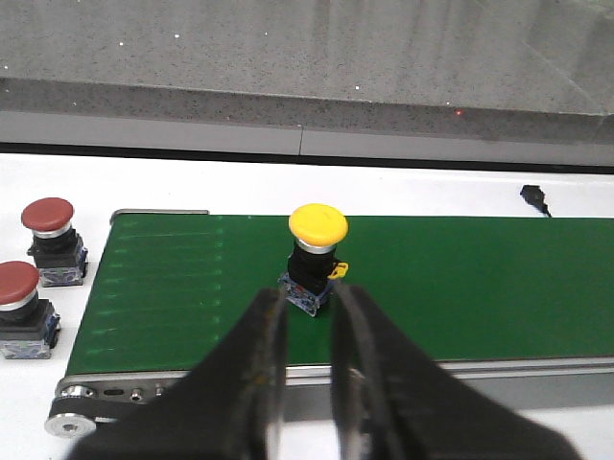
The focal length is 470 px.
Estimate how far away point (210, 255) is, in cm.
36.9
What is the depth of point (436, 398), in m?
0.07
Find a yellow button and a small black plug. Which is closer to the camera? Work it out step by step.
Yellow button: at (318, 224), depth ≈ 29.5 cm
Small black plug: at (531, 194), depth ≈ 58.5 cm
Compare the depths: 29.5 < 58.5
Answer: yellow button
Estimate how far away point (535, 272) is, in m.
0.39
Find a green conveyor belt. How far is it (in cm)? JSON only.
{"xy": [478, 287], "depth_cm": 37.2}
